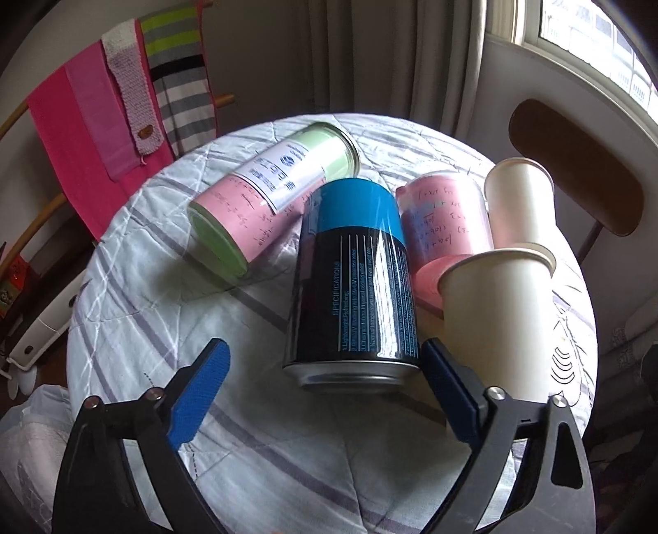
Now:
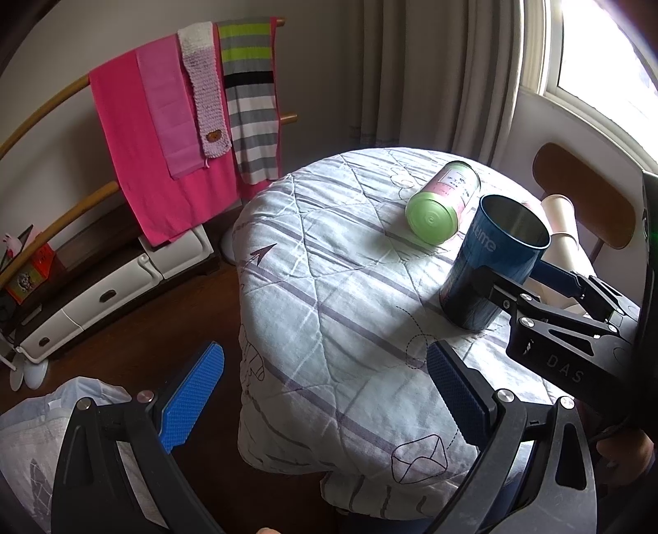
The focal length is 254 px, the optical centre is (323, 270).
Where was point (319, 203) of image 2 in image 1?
[143, 220]
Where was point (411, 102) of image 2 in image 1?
[362, 65]
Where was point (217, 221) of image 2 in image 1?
hidden
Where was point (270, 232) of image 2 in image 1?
[96, 264]
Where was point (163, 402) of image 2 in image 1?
on the gripper
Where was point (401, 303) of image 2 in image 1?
[155, 368]
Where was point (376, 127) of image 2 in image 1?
[329, 98]
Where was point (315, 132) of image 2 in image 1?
[268, 109]
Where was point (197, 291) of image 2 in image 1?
hidden
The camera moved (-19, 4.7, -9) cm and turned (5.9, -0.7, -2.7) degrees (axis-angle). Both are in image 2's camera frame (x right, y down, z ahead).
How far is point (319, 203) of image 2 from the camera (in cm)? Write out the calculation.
Match in image 1: (143, 220)
Lens distortion: too large to triangulate
Estimated depth ≈ 32.5 cm
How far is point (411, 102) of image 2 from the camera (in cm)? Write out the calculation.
Match in image 1: (362, 65)
Lens distortion: too large to triangulate
Estimated depth ≈ 86.7 cm
